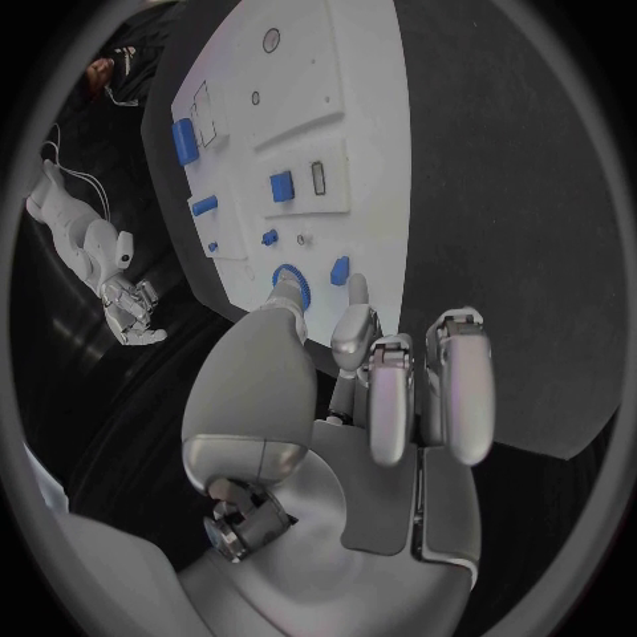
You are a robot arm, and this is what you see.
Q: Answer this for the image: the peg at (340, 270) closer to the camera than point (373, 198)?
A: no
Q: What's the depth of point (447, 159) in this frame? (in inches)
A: 3.6
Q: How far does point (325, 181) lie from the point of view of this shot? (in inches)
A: 5.5
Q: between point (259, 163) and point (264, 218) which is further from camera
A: point (264, 218)
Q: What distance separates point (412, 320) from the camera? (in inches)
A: 6.8
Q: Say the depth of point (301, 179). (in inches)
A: 5.9
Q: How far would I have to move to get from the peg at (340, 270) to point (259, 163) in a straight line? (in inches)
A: 5.1
